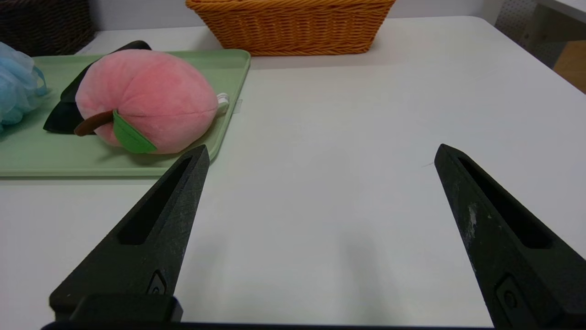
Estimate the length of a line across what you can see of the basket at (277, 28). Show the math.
Real span ≈ 23.7 cm
Edge pixels: (208, 27), (379, 27)
Apparent span = 379 − 208 = 171 px
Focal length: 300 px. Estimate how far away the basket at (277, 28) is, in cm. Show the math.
Depth = focal length × real span / apparent span = 300 × 23.7 / 171 = 41.6 cm
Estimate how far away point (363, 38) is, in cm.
41.7
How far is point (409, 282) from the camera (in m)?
0.186
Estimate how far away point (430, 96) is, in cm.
34.2
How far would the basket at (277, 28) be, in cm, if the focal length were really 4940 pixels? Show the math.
Depth = focal length × real span / apparent span = 4940 × 23.7 / 171 = 684.7 cm
